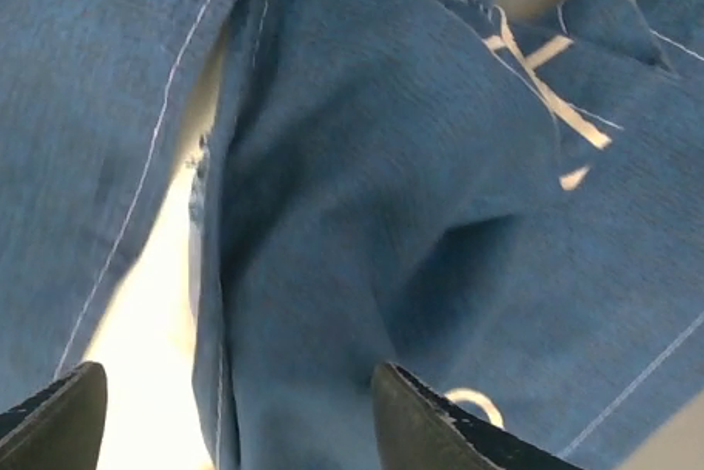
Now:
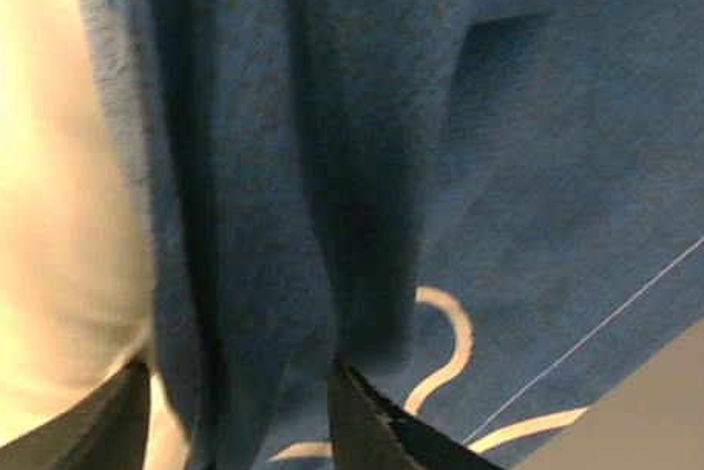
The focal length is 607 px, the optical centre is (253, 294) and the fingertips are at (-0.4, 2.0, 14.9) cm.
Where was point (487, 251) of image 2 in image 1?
[507, 362]
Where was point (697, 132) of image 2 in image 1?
[651, 270]
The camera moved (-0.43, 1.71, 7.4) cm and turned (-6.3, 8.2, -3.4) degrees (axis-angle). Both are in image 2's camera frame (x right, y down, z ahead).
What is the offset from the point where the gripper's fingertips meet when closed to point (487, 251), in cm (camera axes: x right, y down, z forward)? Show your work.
Same point in image 1: (507, 362)
Lens distortion: small
Without the rotation = (507, 362) rotated by (6.3, -8.2, 3.4) degrees = (406, 305)
Disparity in x = 406 - 487 = -81 px
Pixels from centre = 406 - 253 = 153 px
Depth = (focal length * move right - pixels from centre * move ahead) / disparity = (607 * (-0.43) - 153 * 7.4) / (-81) = (-261.01 - 1132.2) / (-81) = -1393.21 / (-81) = 17.2 cm
Right of the camera = (x - centre x) * depth / focal length = (487 - 253) * 17.2 / 607 = 6.6 cm
Down from the camera = (y - centre y) * depth / focal length = (251 - 294) * 17.2 / 607 = -1.2 cm
Offset = (right, down, depth) - fingertips = (6.6, -1.2, 17.2) - (-0.4, 2.0, 14.9) = (7.0, -3.2, 2.3) cm
Would closing now pinch that exact spot? no
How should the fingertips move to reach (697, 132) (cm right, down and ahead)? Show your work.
Same point in image 1: (651, 270)
Lens distortion: small
Without the rotation = (651, 270) rotated by (6.3, -8.2, 3.4) degrees = (542, 227)
Disparity in x = 542 - 697 = -155 px
Pixels from centre = 542 - 253 = 289 px
Depth = (focal length * move right - pixels from centre * move ahead) / disparity = (607 * (-0.43) - 289 * 7.4) / (-155) = (-261.01 - 2138.6) / (-155) = -2399.61 / (-155) = 15.5 cm
Right of the camera ≈ 11.5 cm
Down from the camera ≈ -4.2 cm
Offset = (right, down, depth) - fingertips = (11.5, -4.2, 15.5) - (-0.4, 2.0, 14.9) = (11.9, -6.2, 0.6) cm
Would closing now pinch that exact spot? no
